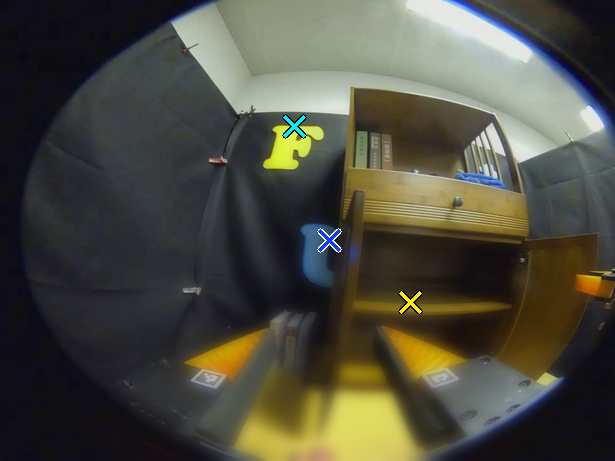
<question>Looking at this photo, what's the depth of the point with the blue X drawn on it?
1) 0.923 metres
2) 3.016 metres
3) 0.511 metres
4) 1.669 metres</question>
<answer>1)</answer>
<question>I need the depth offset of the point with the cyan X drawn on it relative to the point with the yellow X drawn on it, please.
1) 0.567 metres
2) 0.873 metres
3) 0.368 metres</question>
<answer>1)</answer>
